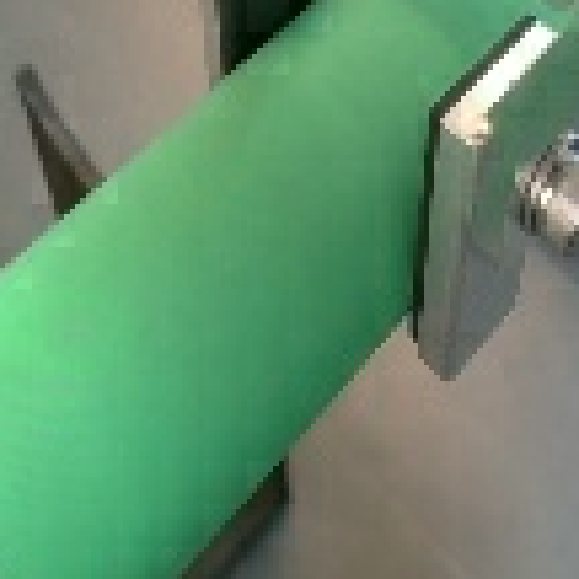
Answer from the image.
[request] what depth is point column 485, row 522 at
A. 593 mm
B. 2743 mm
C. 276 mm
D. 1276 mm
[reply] C
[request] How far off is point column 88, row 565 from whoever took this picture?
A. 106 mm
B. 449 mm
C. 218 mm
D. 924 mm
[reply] A
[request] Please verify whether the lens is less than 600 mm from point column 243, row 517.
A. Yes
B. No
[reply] A
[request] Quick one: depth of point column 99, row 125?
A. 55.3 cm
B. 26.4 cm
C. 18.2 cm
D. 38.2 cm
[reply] D
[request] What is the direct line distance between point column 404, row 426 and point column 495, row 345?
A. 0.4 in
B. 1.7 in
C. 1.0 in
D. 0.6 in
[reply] B
